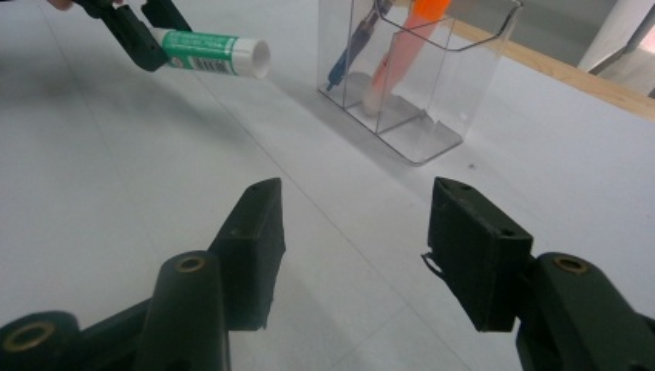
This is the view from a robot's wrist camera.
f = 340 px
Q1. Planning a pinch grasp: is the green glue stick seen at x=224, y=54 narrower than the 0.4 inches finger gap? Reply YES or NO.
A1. NO.

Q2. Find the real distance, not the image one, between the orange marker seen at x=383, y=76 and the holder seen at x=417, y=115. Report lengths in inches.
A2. About 1.4 inches.

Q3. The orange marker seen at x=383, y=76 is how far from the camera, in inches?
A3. About 8.9 inches.

